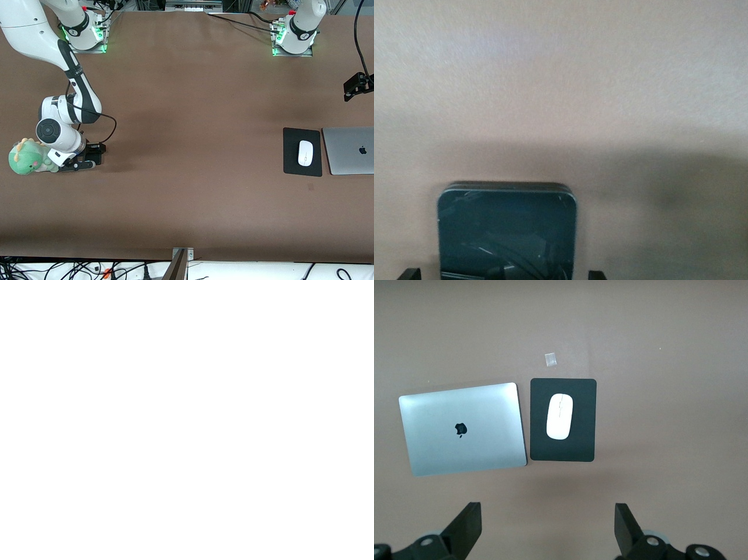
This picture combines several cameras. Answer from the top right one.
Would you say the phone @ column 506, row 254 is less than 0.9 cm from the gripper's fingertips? no
